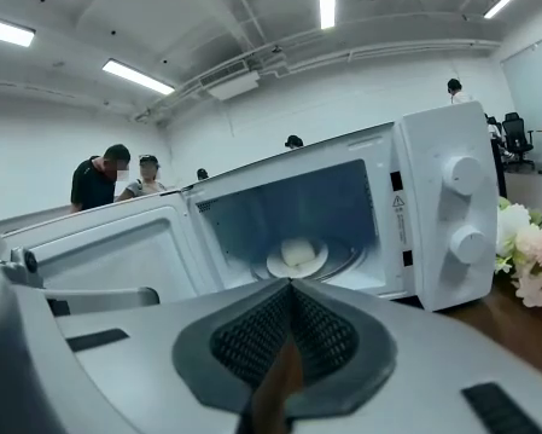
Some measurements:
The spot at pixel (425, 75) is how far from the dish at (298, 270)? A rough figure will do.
~4.3 m.
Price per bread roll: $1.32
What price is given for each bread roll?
Each bread roll is priced at $1.32.
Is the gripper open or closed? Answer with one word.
Closed
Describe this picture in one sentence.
A wide-angle view over a gripper shows an open white microwave with a pale, rounded item on a white dish inside, while several people are in the room behind it.
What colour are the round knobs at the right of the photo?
White
